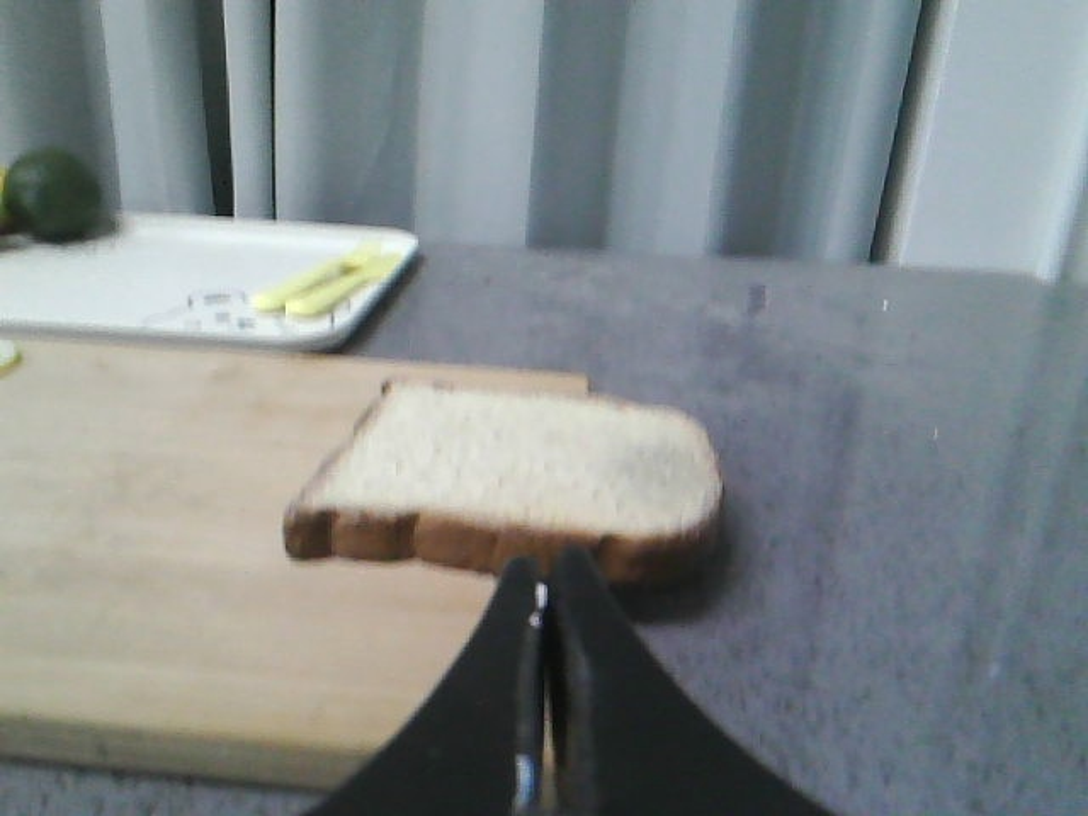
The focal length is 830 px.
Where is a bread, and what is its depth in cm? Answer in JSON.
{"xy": [454, 476], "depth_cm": 28.2}
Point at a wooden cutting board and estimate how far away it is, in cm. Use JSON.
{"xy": [167, 645], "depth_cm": 22.7}
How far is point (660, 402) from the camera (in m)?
0.43
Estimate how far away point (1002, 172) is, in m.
0.68
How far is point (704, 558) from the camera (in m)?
0.28
